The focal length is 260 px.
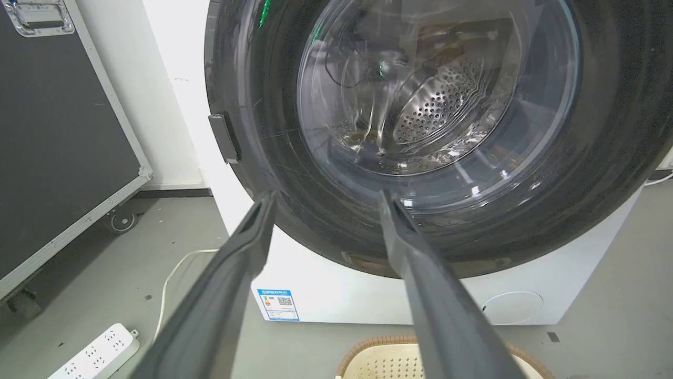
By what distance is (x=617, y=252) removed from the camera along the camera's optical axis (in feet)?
2.091

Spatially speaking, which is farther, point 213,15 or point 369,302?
point 369,302

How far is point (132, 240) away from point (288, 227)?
2.776ft

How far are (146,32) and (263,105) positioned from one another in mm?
798

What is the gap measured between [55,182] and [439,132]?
3.238 feet

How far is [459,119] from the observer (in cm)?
35.2

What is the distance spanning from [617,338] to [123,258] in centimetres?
131.1

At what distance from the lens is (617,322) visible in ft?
1.654

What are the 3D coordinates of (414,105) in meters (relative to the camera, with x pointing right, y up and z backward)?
(0.105, 0.129, -0.350)

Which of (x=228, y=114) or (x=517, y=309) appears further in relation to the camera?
(x=517, y=309)

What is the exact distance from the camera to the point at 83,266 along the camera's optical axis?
80.1cm

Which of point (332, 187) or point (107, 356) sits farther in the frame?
point (107, 356)

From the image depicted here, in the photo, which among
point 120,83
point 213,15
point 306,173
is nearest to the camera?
point 213,15

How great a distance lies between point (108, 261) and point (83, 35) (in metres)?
0.707

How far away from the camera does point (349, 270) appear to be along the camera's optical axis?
0.449 metres

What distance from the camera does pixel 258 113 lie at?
0.290 metres

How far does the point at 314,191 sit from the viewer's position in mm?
350

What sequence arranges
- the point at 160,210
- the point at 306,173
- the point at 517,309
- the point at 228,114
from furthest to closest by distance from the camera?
1. the point at 160,210
2. the point at 517,309
3. the point at 306,173
4. the point at 228,114

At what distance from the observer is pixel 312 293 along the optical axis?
495 millimetres

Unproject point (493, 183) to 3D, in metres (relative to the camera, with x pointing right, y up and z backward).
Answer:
(0.210, 0.021, -0.341)

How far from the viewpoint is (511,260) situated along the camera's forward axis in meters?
0.337

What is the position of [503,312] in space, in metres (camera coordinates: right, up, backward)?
(0.319, -0.218, -0.483)

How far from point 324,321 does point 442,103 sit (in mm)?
472
